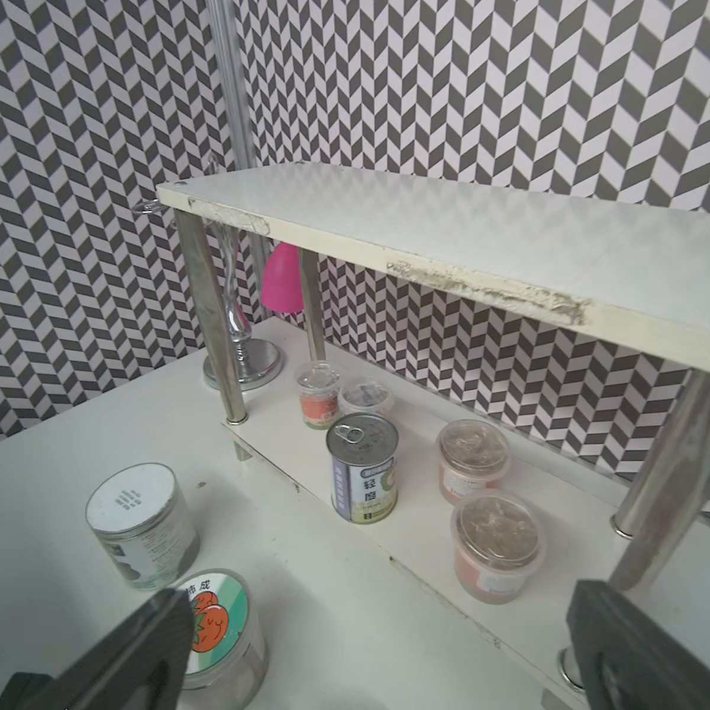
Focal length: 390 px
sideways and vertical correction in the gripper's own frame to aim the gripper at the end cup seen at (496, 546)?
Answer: Shift 4.4 inches to the right and 7.0 inches down.
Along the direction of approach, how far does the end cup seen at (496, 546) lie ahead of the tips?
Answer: Approx. 6.7 inches.
